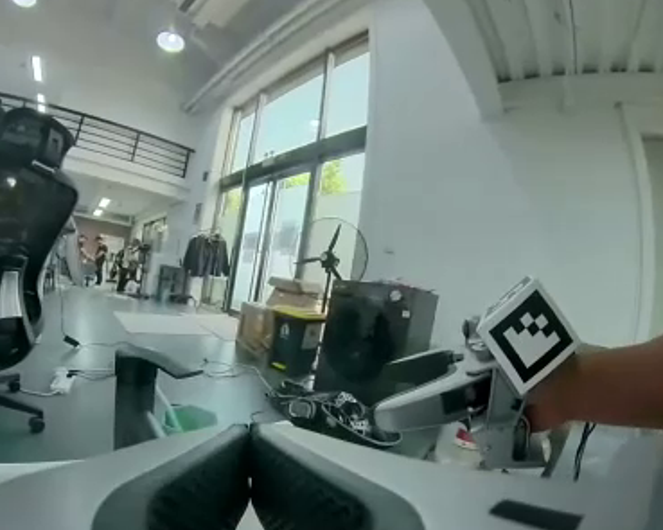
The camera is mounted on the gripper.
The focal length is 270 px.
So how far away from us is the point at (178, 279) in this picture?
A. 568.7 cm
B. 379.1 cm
A. 568.7 cm
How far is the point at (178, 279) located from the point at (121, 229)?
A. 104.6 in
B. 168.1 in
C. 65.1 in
A. 104.6 in
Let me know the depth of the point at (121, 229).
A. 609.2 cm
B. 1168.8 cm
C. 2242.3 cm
A. 609.2 cm
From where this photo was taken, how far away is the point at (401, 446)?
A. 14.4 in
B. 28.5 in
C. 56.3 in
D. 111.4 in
C. 56.3 in
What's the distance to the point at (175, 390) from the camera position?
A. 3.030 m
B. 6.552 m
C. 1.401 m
C. 1.401 m
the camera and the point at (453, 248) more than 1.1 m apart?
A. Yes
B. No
A. Yes
